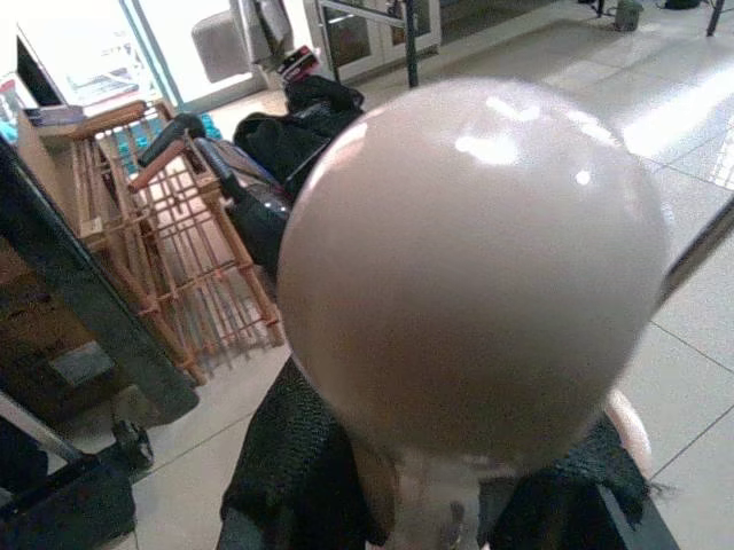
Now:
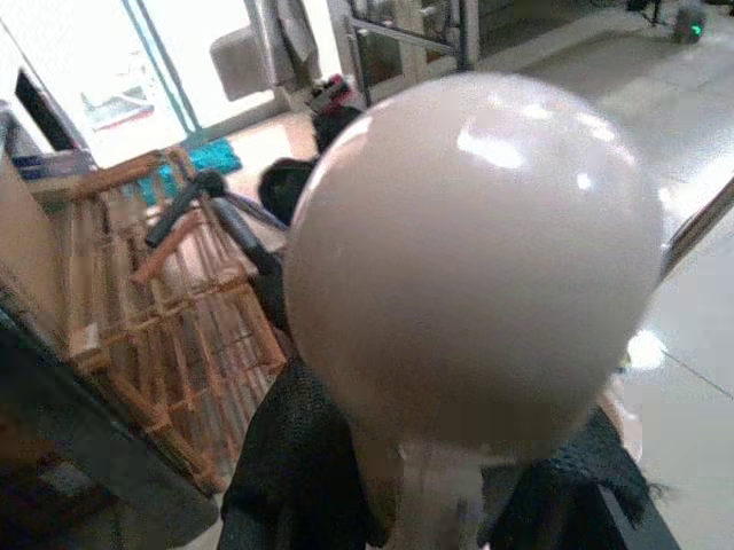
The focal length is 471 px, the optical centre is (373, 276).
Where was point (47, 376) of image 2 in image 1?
[65, 245]
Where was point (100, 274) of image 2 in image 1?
[101, 189]
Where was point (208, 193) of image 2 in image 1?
[190, 134]
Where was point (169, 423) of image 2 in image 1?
[157, 309]
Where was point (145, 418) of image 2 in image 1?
[137, 302]
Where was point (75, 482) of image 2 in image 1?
[79, 371]
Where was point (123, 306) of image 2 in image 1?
[121, 205]
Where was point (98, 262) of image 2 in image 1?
[98, 182]
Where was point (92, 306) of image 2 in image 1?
[95, 208]
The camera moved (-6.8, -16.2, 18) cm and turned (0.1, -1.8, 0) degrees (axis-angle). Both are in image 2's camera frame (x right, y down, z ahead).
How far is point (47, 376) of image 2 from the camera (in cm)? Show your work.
Match in image 1: (65, 245)
Lens distortion: small
With the camera's turn undone = (65, 245) rotated by (-0.1, 1.8, 0) degrees = (86, 246)
Shift in y = 246 − 376 = -130 px
Pixels from centre = 246 − 276 = -30 px
Depth = (focal length × move down − pixels from centre × move ahead) / shift = (471 × (-16.2) − (-30) × 18) / (-130) = (-7630.2 − (-540)) / (-130) = -7090.2 / (-130) = 54.5 cm
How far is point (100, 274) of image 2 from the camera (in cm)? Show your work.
Match in image 1: (101, 189)
Lens distortion: small
With the camera's turn undone = (101, 189) rotated by (-0.1, 1.8, 0) degrees = (120, 191)
Shift in y = 191 − 274 = -83 px
Pixels from centre = 191 − 276 = -85 px
Depth = (focal length × move down − pixels from centre × move ahead) / shift = (471 × (-16.2) − (-85) × 18) / (-83) = (-7630.2 − (-1530)) / (-83) = -6100.2 / (-83) = 73.5 cm
